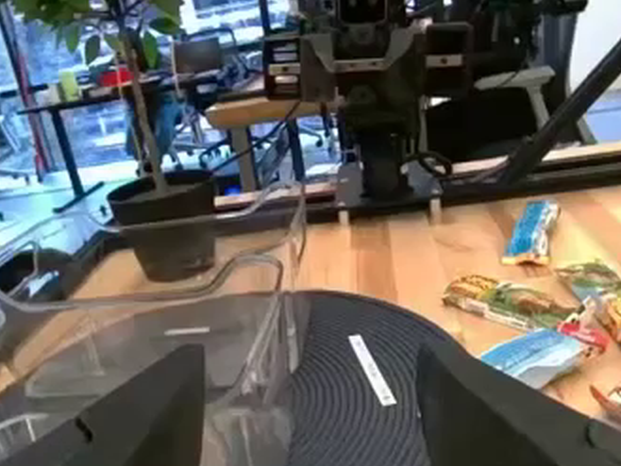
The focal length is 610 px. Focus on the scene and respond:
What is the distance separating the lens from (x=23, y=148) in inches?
189.79

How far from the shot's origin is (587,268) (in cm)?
51.2

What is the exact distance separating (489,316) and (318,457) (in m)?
0.20

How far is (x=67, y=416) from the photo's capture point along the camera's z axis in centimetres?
42.4

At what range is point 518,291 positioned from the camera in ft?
1.57

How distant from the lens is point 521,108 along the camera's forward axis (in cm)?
186.8

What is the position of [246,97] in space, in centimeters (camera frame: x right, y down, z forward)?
(-21.8, -45.1, 205.7)

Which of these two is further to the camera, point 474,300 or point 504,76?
point 504,76

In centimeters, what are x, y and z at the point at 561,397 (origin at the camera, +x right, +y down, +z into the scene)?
(15.3, 10.1, 38.2)

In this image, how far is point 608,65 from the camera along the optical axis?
68.5 centimetres

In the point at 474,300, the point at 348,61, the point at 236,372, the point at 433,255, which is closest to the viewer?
the point at 236,372

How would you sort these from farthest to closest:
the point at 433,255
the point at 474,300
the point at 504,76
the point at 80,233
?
the point at 504,76 > the point at 80,233 > the point at 433,255 > the point at 474,300

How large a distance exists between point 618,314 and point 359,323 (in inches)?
7.30

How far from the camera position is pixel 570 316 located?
44.2 cm

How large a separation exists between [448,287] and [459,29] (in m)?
0.23

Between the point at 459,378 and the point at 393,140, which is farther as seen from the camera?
the point at 393,140

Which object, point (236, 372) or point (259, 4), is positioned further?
point (259, 4)

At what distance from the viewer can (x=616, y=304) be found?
0.44 meters

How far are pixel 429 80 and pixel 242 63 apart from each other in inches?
129.29

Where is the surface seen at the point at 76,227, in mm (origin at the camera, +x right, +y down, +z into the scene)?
(-276, -7, 701)

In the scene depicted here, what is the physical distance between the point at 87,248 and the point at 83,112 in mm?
4371

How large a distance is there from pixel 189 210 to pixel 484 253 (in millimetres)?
301

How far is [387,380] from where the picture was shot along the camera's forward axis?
1.384ft
